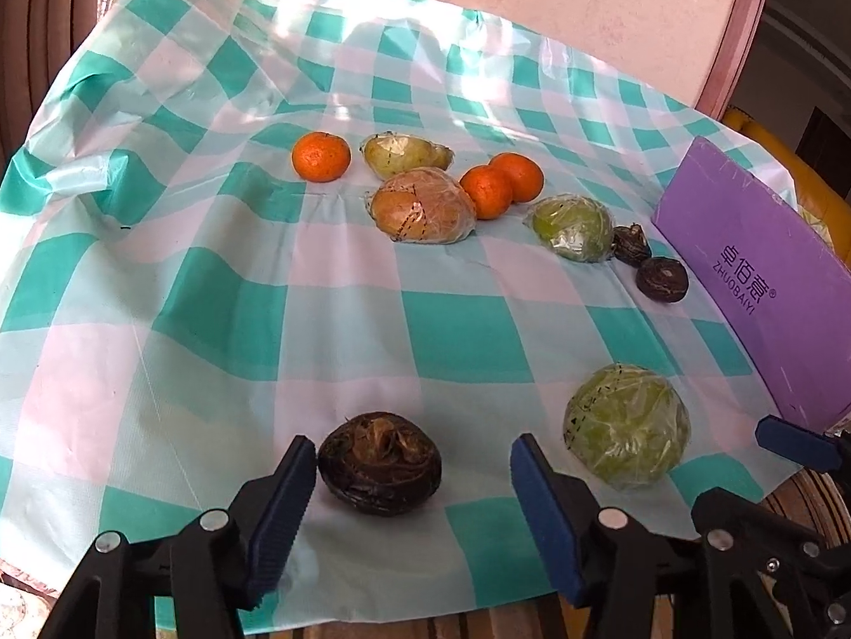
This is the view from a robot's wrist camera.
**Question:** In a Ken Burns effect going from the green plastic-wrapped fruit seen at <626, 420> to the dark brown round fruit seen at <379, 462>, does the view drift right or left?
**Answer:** left

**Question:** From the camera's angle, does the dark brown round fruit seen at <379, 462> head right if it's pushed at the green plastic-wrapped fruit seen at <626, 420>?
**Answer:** yes

